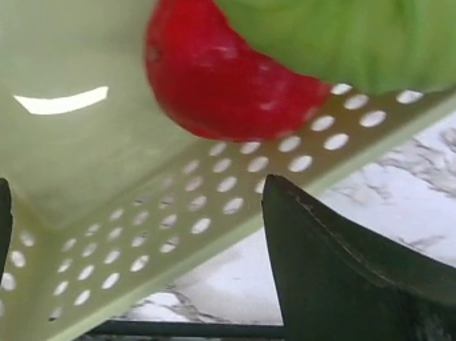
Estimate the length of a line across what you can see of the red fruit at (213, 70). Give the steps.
Physical span ≈ 6.6 cm
Edge pixels: (151, 17), (287, 133)
Span in pixels = √((287 − 151)² + (133 − 17)²) = 179 px
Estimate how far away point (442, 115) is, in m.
0.161
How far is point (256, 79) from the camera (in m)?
0.172
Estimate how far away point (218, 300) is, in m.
0.304
